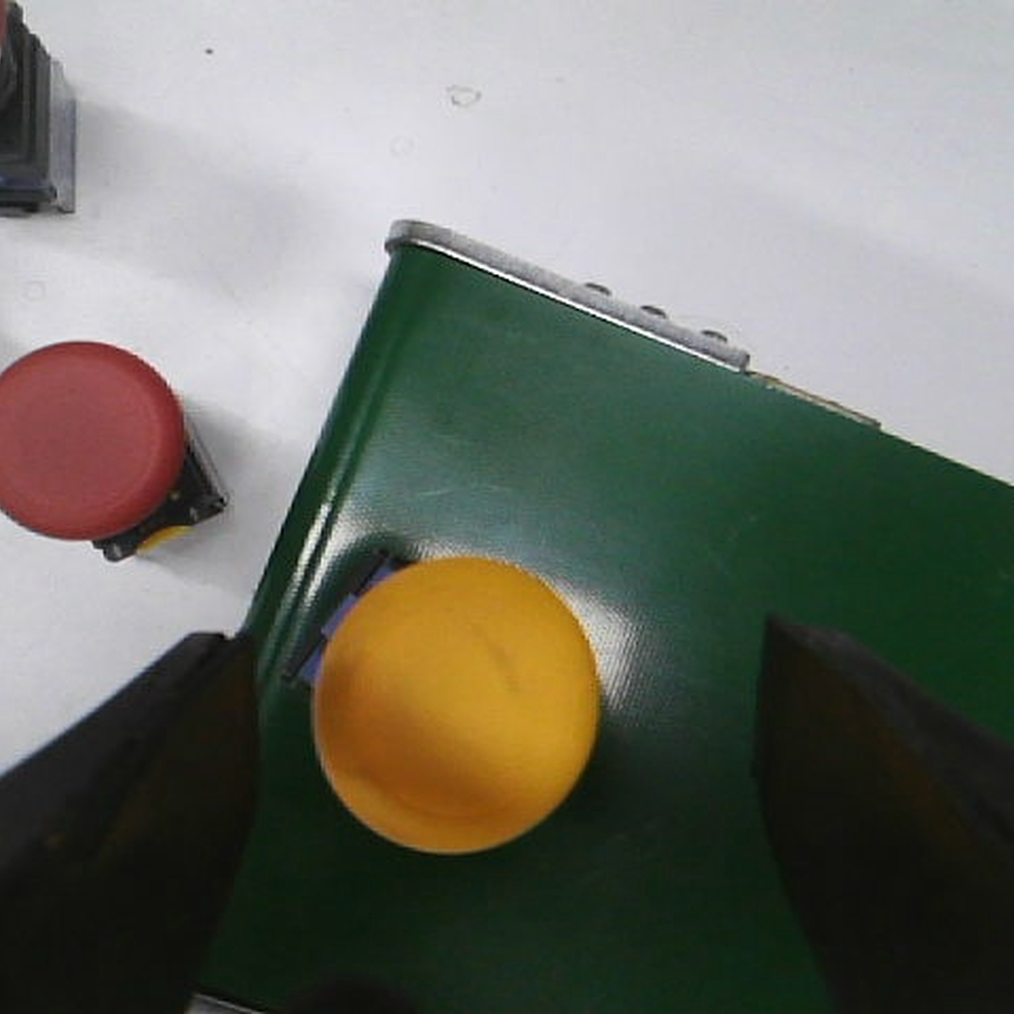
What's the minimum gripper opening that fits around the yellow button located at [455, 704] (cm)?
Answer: Probably around 3.8cm.
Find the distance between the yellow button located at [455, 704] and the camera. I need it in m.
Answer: Somewhere near 0.130m.
